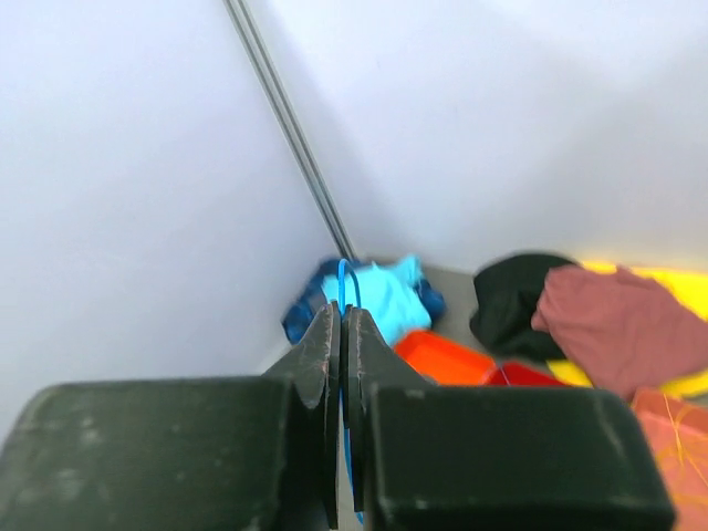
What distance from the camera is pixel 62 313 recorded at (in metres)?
0.68

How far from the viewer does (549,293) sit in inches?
26.22

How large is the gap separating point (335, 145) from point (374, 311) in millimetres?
366

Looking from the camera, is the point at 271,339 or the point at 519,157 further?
the point at 271,339

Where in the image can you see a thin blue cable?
[342, 285]

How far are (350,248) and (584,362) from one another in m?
0.66

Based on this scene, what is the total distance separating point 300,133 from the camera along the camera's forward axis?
955 mm

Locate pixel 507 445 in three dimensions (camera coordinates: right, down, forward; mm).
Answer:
(11, 13, 31)

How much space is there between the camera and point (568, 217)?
2.381 feet

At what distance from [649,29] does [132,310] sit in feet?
2.81

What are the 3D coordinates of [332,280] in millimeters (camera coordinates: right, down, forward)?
(-52, 35, 972)

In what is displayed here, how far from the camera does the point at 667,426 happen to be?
597 millimetres

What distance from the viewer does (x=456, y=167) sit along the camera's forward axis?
2.584ft

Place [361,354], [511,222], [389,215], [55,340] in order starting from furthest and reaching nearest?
[389,215] > [511,222] > [55,340] > [361,354]

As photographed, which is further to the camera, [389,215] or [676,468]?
[389,215]

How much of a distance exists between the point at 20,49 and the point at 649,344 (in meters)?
0.97

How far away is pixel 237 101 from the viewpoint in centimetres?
85.1

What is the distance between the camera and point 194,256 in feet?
2.74
